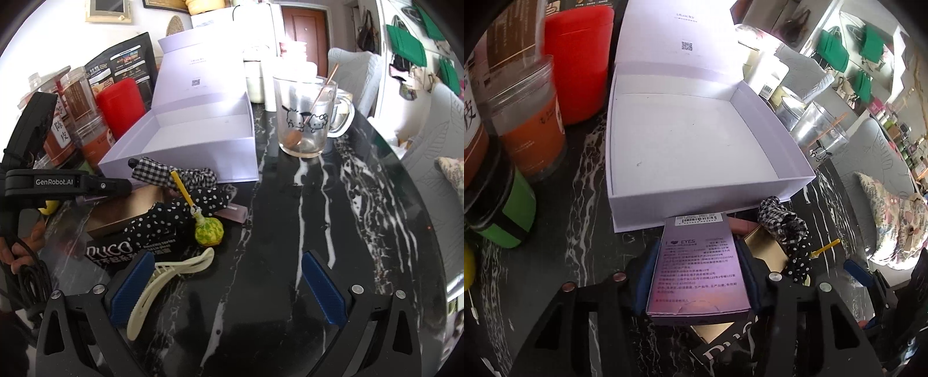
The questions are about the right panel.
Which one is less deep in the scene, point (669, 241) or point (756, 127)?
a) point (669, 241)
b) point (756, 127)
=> a)
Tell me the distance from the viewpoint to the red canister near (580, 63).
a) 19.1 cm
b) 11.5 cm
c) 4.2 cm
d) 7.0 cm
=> b)
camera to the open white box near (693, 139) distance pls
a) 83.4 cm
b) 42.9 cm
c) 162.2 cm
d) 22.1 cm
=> d)
